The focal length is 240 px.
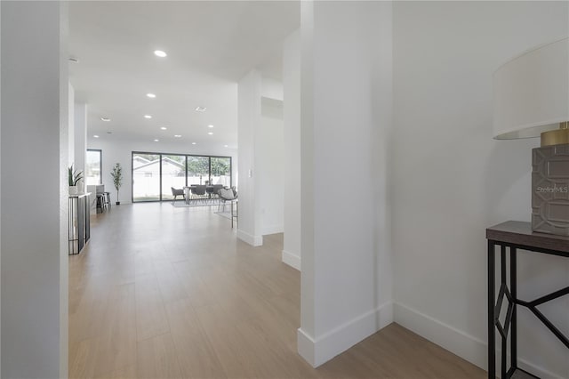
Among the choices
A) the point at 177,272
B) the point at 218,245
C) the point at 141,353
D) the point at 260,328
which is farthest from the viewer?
the point at 218,245

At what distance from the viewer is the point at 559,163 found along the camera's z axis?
2.89 ft

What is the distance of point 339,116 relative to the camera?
1386mm

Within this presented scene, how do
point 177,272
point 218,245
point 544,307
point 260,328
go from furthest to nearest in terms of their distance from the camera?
point 218,245 → point 177,272 → point 260,328 → point 544,307

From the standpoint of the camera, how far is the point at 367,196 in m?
1.55

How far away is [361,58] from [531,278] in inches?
58.1

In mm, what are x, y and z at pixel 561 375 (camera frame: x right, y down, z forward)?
(1226, 824, 1048)

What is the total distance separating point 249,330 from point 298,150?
1.89 metres

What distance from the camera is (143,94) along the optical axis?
470cm

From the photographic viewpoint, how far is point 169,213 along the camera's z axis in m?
7.08

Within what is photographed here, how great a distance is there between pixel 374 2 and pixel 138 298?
289 centimetres

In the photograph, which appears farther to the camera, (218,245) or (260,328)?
(218,245)

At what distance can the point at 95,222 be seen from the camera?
18.1ft

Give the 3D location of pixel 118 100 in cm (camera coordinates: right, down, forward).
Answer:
(-356, -190, 509)

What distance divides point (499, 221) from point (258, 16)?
107 inches

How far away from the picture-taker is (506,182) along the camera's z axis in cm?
118

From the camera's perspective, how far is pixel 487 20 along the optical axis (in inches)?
48.5

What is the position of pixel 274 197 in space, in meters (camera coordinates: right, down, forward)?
(-0.20, 0.16, 4.61)

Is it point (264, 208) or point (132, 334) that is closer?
point (132, 334)

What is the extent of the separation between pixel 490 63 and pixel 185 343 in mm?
2303

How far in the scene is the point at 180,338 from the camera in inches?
58.2

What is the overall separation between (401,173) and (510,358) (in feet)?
3.63

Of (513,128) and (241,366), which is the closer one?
(513,128)
